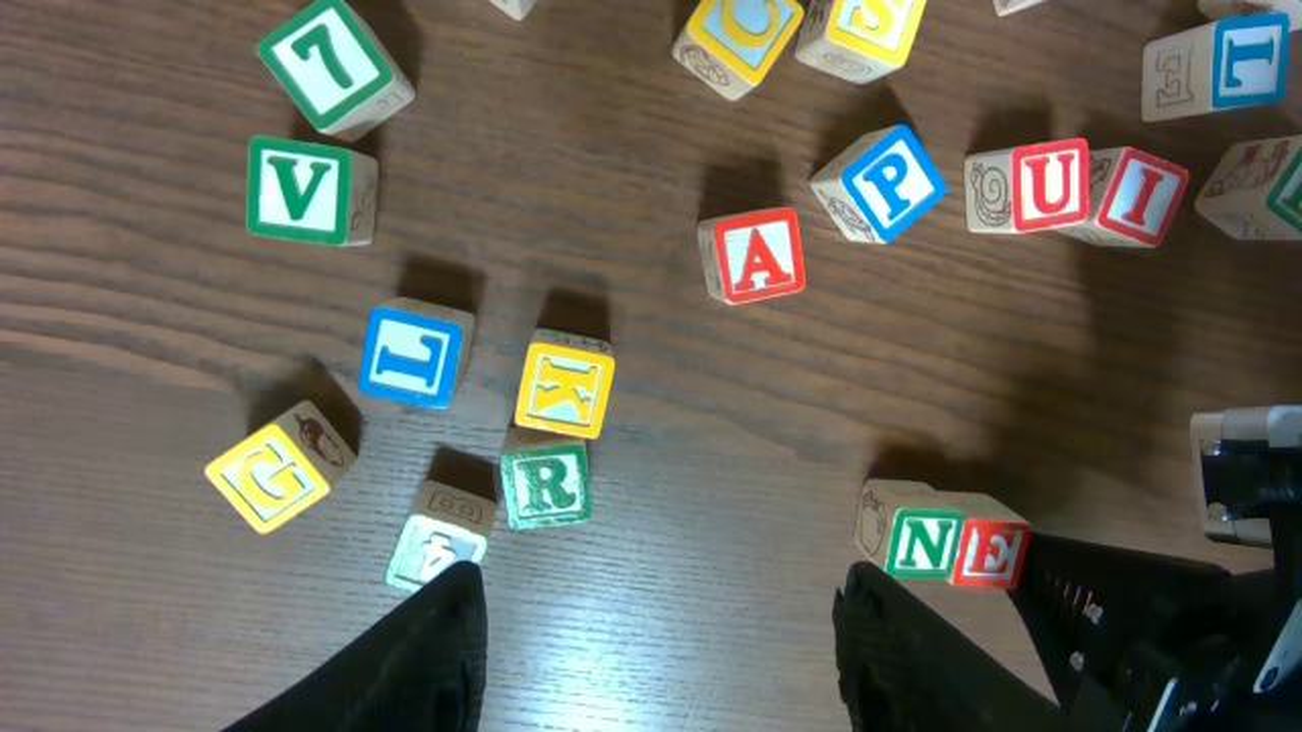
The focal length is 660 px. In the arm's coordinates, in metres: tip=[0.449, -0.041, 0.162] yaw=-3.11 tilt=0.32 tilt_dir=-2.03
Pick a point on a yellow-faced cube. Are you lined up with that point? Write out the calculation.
Yellow-faced cube: pixel (566, 379)
Spot straight below the gripper: (592, 393)
Gap right in the picture ≈ -0.009 m
Gap up in the picture ≈ 0.005 m
Picture right, in the arm's axes = (cos(yaw), sin(yaw)) = (cos(-3.11), sin(-3.11)) = (-1.000, -0.032)
Picture up, in the arm's axes = (-sin(yaw), cos(yaw)) = (0.032, -1.000)
Move = gap right * picture right + gap up * picture up = -0.009 * (-1.000, -0.032) + 0.005 * (0.032, -1.000) = (0.009, -0.005) m
Goal = tip + move = (0.449, -0.041) + (0.009, -0.005) = (0.458, -0.046) m
Length of the move = sqrt(0.009^2 + (-0.005)^2) = 0.010 m
Lined up (within 0.02 m)? 0.010 < 0.02, so yes
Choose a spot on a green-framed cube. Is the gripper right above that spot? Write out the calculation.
Green-framed cube: pixel (314, 181)
Spot straight below the gripper: (592, 393)
Gap right in the picture ≈ -0.086 m
Gap up in the picture ≈ 0.069 m
Picture right, in the arm's axes = (cos(yaw), sin(yaw)) = (cos(-3.11), sin(-3.11)) = (-1.000, -0.032)
Picture up, in the arm's axes = (-sin(yaw), cos(yaw)) = (0.032, -1.000)
Move = gap right * picture right + gap up * picture up = -0.086 * (-1.000, -0.032) + 0.069 * (0.032, -1.000) = (0.088, -0.066) m
Goal = tip + move = (0.449, -0.041) + (0.088, -0.066) = (0.537, -0.107) m
Length of the move = sqrt(0.088^2 + (-0.066)^2) = 0.110 m
Lined up (within 0.02 m)? 0.110 >= 0.02, so no
